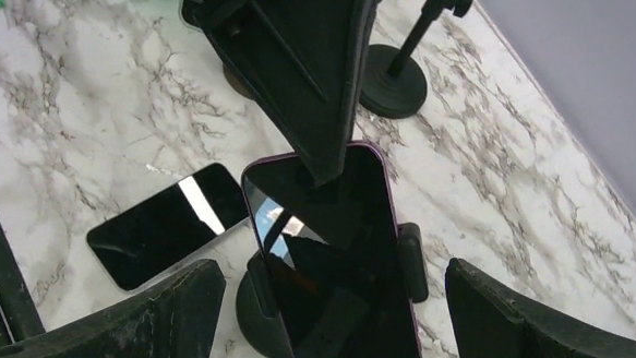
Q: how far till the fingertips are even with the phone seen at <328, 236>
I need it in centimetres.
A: 4.4 centimetres
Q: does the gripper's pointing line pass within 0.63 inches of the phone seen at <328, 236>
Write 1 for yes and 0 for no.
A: 0
